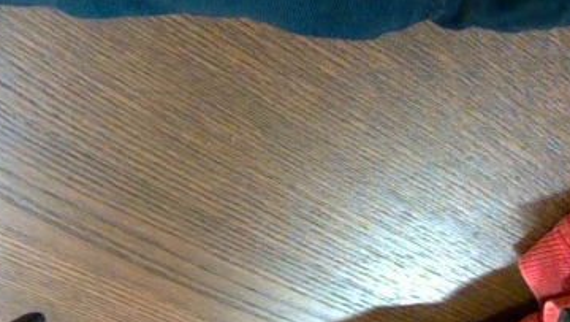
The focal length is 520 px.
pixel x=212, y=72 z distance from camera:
15.1 centimetres.
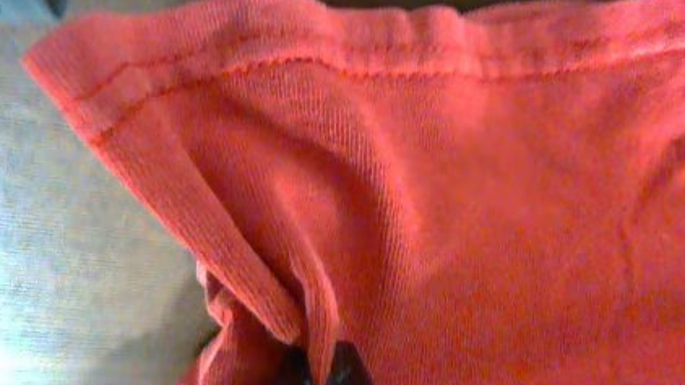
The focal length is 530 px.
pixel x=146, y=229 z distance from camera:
17.2 centimetres.
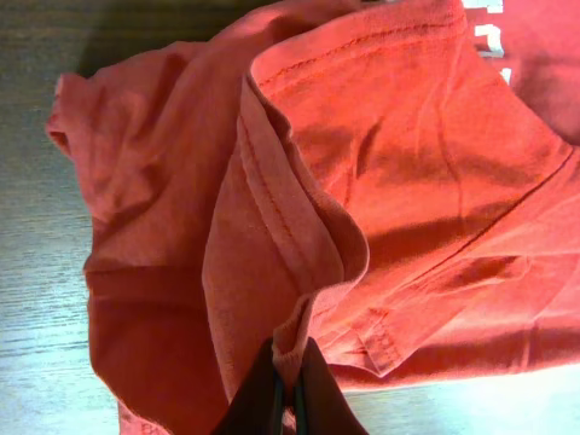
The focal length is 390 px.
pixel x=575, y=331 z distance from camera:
23.2 centimetres.
